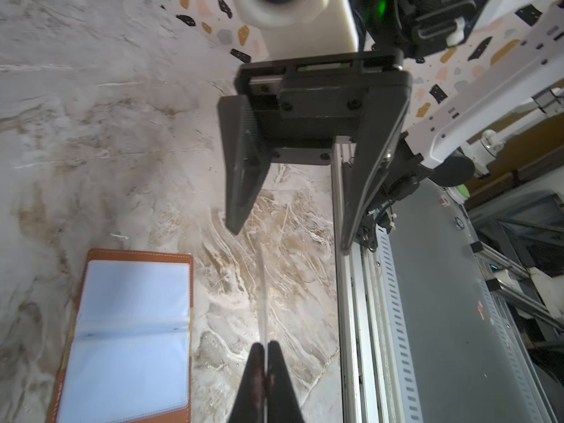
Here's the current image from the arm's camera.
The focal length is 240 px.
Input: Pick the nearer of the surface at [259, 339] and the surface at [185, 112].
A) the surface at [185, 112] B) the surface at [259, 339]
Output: B
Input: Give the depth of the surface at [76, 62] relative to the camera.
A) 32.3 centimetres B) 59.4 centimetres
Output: A
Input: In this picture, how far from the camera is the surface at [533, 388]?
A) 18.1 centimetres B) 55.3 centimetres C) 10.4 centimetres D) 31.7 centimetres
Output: B
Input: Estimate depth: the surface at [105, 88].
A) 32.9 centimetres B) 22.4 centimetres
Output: A
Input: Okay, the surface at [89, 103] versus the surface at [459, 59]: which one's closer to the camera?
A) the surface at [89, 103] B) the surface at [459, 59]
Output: A
